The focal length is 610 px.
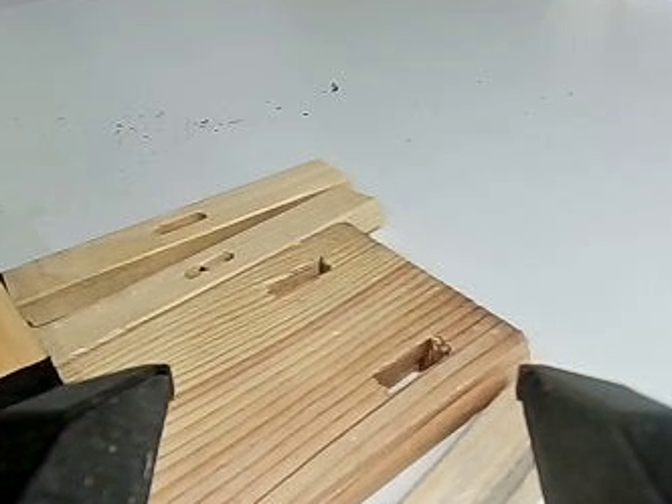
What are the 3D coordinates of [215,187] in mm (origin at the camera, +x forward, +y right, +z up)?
(425, -80, 41)

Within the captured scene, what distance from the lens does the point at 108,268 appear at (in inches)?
13.15

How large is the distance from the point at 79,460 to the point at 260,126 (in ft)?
1.425

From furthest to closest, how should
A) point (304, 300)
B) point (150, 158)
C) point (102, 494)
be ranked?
point (150, 158), point (304, 300), point (102, 494)

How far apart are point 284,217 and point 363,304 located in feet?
0.324

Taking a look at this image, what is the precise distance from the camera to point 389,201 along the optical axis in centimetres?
38.9

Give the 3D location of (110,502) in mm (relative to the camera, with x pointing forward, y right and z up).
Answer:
(77, -29, -32)

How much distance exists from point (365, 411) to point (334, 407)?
0.040 feet

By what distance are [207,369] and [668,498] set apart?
21.9 centimetres

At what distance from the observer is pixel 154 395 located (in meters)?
0.095

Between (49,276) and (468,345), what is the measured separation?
220mm

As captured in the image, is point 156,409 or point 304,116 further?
point 304,116

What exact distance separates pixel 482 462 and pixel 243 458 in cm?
8.6

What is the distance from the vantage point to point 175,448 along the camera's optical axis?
8.71 inches

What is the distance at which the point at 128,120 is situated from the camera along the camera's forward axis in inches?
20.48

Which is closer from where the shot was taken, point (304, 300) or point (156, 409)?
point (156, 409)

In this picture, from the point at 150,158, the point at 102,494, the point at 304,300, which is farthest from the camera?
the point at 150,158

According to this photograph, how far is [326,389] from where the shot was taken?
23.8cm

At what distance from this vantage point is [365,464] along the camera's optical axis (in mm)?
208

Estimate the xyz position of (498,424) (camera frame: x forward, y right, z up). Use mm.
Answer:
(221, 61, -64)

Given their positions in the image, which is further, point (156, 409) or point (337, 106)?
point (337, 106)

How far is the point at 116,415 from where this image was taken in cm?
8.2

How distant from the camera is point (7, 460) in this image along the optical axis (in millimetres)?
65
